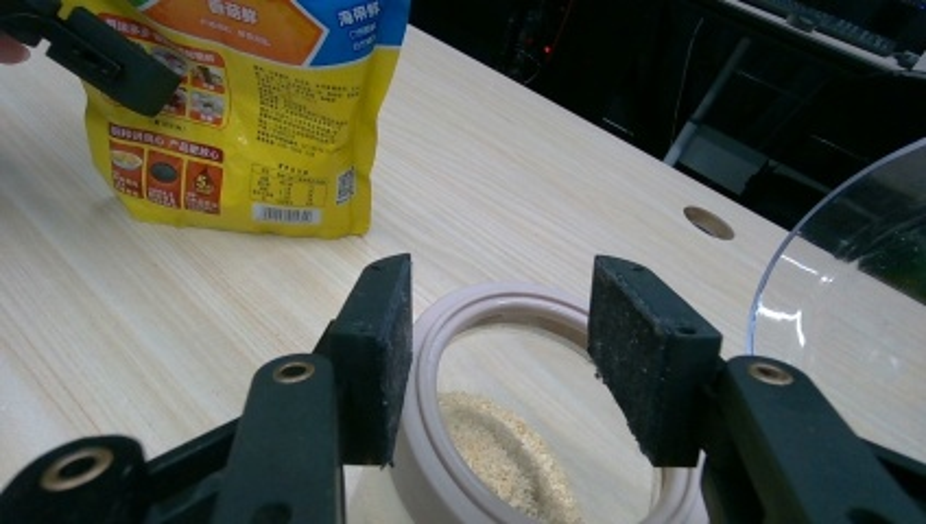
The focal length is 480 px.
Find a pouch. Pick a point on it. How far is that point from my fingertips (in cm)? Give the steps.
Where the fingertips would meet: at (499, 289), depth ≈ 11.2 cm
Pouch: at (250, 121), depth ≈ 22.2 cm
Forward = object depth − fingertip depth = 22.2 − 11.2 = 11.0 cm
Right of the fingertips ≈ -10.8 cm
Down from the fingertips ≈ -7.2 cm
Distance = √(forward² + right² + down²) = √(11.0² + (-10.8)² + (-7.2)²) = 17.0 cm
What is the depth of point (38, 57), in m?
0.327
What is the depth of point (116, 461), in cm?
5.4
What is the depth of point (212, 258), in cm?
23.8
